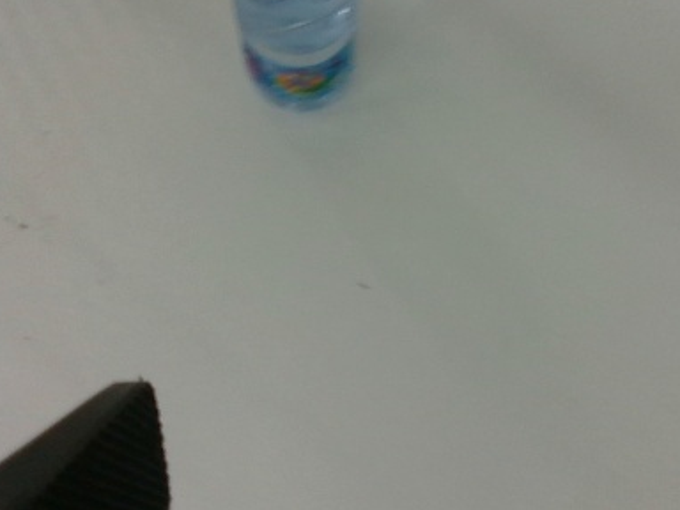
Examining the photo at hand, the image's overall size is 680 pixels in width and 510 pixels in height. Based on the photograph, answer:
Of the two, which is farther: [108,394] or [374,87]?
[374,87]

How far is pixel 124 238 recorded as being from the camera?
454mm

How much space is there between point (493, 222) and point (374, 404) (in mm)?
127

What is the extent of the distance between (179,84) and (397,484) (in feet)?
0.86

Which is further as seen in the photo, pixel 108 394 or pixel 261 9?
pixel 261 9

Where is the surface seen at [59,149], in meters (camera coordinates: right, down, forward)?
(-0.159, -0.060, 0.469)

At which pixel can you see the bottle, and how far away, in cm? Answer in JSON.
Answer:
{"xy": [294, 16], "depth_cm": 40.2}

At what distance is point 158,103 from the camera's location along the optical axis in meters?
0.48

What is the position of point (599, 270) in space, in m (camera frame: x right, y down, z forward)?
(0.151, 0.009, 0.457)

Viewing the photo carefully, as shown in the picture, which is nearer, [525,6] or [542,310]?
[542,310]

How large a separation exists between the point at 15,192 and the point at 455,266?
0.25 metres

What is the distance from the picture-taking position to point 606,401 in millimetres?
434

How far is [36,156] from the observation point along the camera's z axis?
469mm

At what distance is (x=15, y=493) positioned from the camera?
9.5cm

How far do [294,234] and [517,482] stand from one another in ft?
0.60

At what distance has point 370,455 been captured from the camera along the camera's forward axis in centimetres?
42.3

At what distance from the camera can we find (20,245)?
0.46 m

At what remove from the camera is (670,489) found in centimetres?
42.2
